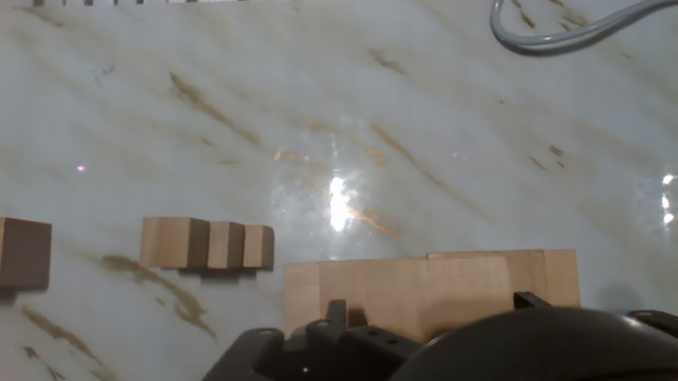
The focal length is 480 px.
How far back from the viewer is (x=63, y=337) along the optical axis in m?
0.371

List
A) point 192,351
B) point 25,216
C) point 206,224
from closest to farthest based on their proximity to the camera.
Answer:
1. point 206,224
2. point 192,351
3. point 25,216

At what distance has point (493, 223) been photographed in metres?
0.362

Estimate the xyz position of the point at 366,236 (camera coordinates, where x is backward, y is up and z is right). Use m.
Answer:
(-0.367, -0.034, 0.016)

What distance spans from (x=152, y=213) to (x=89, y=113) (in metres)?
0.101

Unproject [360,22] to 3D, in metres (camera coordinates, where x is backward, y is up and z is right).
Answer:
(-0.393, 0.139, 0.012)

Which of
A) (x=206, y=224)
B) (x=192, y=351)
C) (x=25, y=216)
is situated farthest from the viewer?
(x=25, y=216)

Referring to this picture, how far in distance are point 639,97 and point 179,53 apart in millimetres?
366

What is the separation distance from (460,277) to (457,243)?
0.177m

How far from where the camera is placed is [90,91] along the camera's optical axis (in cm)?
40.0

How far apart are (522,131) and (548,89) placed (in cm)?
3.9

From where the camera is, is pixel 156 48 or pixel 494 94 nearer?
pixel 494 94

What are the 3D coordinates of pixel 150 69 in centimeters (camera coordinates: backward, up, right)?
(-39.9, 10.2, -16.2)

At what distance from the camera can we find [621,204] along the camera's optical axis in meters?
0.357

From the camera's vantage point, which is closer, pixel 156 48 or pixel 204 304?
pixel 204 304

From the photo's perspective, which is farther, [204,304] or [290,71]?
[290,71]

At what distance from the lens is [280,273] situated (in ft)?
1.206

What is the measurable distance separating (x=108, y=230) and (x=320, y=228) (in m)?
0.169

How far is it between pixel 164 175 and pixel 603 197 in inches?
13.33

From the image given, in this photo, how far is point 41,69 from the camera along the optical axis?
40.6 cm

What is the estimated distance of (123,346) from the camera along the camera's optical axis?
0.367 meters

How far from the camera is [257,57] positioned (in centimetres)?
39.5

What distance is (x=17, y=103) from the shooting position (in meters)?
0.402
